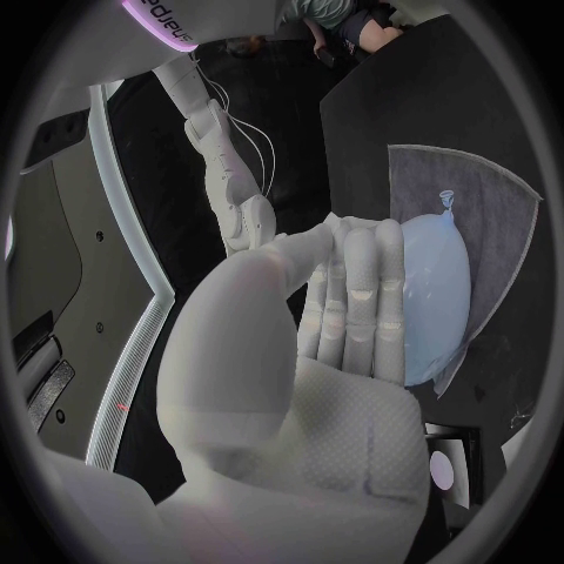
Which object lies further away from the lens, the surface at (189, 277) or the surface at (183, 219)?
the surface at (189, 277)
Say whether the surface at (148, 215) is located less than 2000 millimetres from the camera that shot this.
yes
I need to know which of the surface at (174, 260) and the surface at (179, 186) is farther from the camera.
the surface at (174, 260)
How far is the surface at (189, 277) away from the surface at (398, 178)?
approx. 1720 millimetres
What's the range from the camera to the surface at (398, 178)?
approx. 232 millimetres
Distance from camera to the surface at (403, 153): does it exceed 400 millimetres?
no
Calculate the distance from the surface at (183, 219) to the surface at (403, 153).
approx. 1461 millimetres
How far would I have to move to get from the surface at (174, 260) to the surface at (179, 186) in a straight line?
approx. 613 millimetres
